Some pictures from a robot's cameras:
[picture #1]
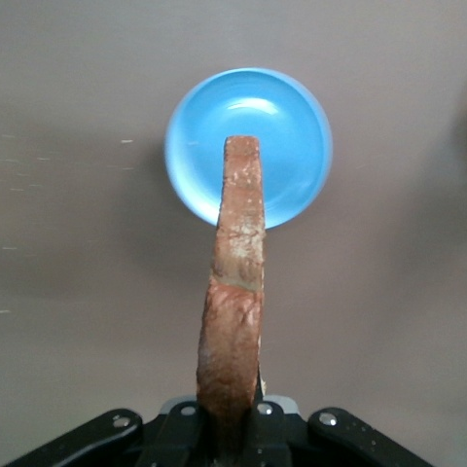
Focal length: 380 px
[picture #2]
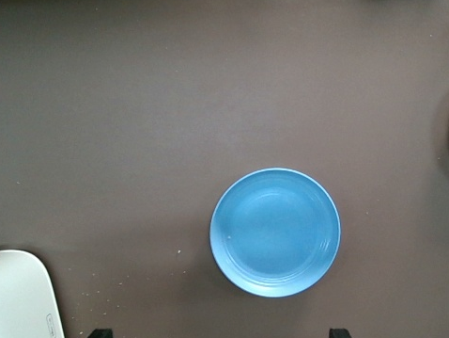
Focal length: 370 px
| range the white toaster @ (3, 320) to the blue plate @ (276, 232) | 37.2 centimetres |
